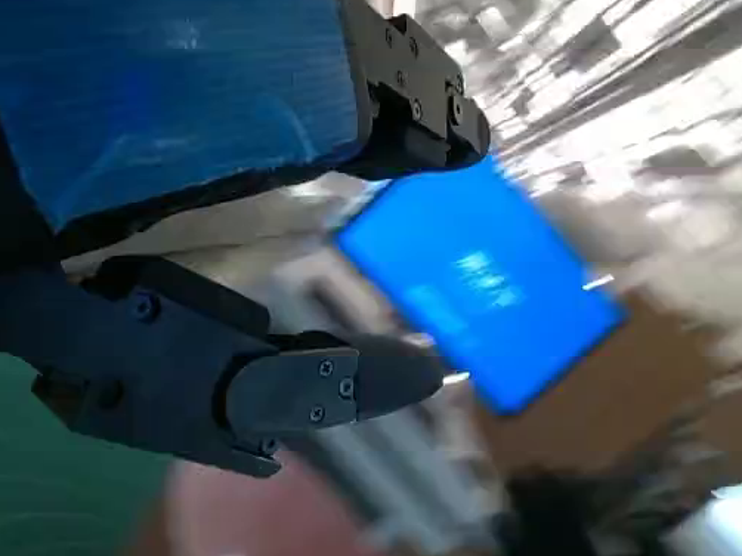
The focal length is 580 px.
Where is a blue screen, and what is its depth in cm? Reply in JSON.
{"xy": [478, 302], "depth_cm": 120.2}
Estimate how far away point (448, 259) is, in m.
1.194
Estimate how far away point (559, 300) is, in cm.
121.5
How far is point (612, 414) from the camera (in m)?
3.539
